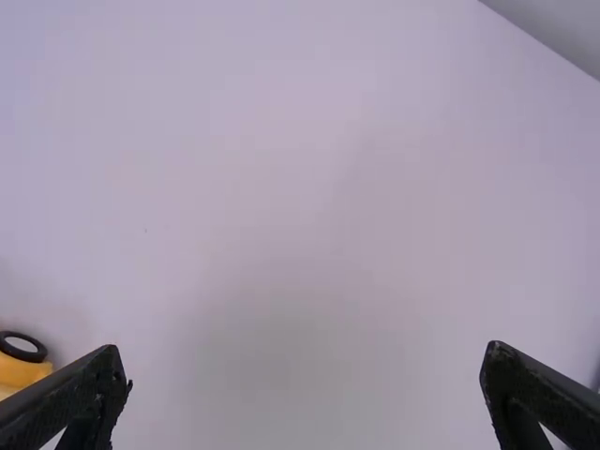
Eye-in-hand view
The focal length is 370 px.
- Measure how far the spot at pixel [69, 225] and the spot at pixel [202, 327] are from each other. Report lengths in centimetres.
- 10.0cm
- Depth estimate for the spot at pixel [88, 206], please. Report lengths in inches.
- 8.7in
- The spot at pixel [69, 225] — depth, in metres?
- 0.218m
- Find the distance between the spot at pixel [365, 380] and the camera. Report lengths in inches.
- 9.1in
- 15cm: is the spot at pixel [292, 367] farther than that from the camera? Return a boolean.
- true
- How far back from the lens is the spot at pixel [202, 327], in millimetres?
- 221mm
